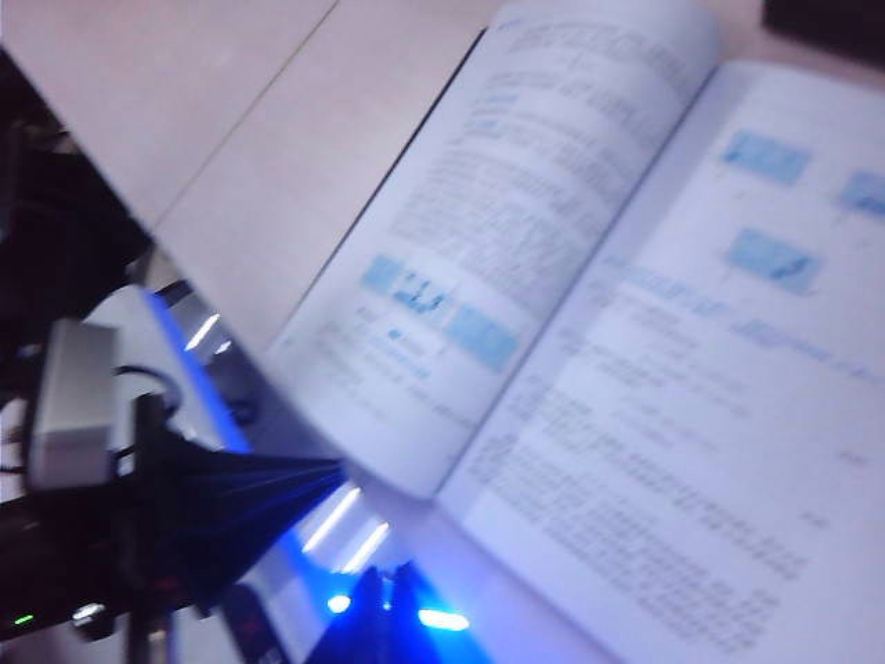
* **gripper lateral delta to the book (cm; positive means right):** +7
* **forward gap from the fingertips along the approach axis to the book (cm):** 19
